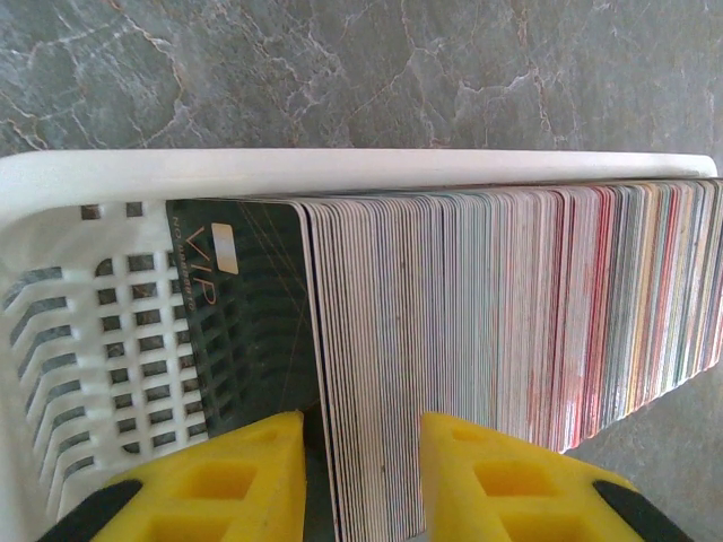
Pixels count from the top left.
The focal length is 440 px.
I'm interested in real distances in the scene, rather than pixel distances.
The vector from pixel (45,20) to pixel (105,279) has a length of 5.9cm.
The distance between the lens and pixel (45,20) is 9.6cm.
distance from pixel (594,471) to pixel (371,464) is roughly 4.5cm
